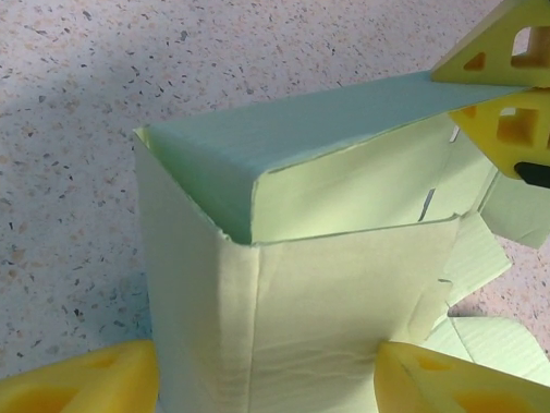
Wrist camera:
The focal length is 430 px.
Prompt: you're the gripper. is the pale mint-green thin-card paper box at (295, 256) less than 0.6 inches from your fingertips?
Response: No.

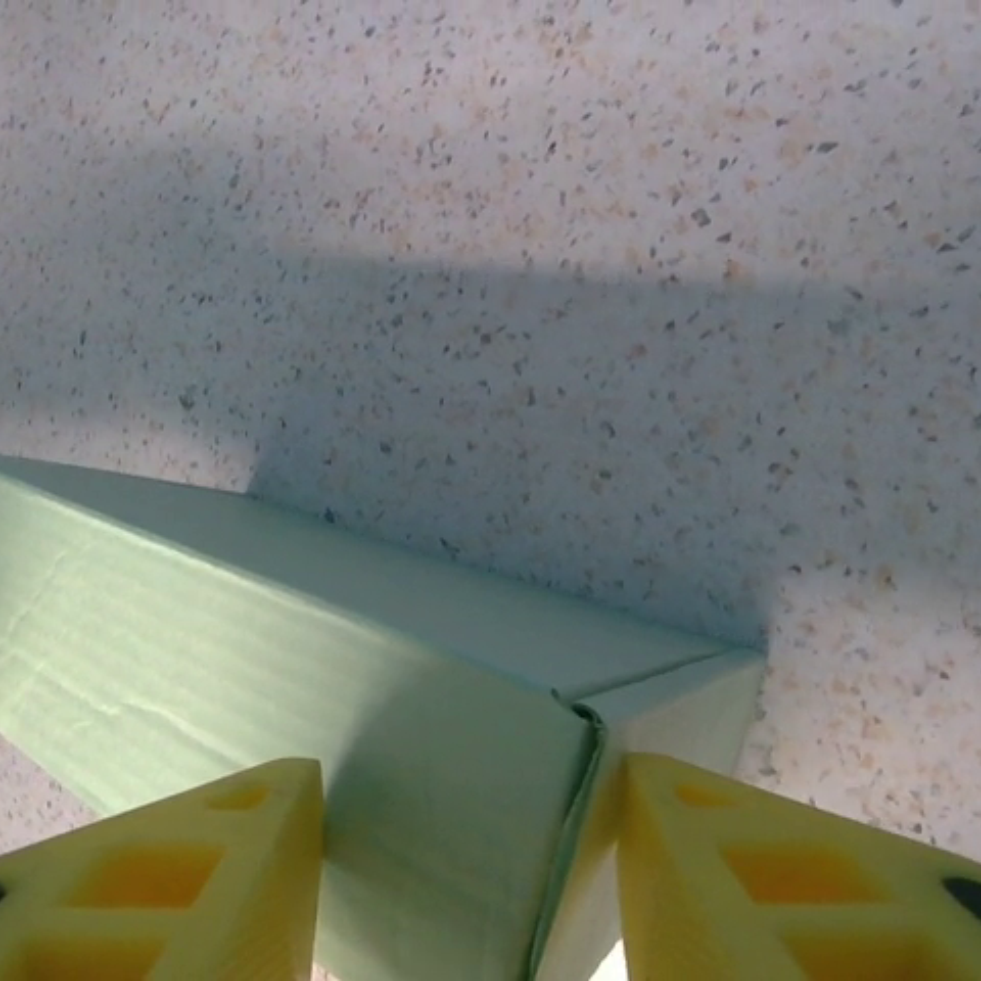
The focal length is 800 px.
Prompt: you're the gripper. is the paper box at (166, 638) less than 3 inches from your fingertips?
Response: Yes.

